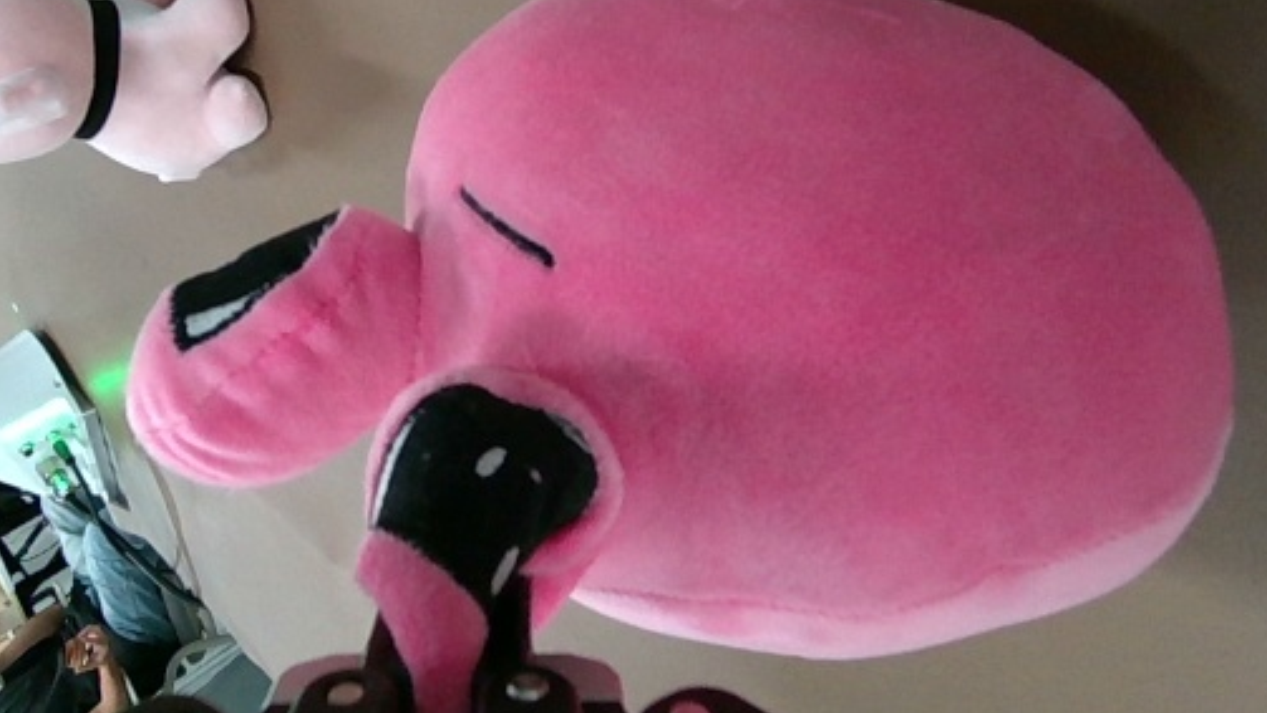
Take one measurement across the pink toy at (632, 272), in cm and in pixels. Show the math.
Actual size ≈ 14.7 cm
Edge pixels: (463, 54), (921, 646)
Apparent size = √((921 - 463)² + (646 - 54)²) = 748 px
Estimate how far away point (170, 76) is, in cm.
49.1
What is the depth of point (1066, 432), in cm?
16.7
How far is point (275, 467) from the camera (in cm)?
19.4
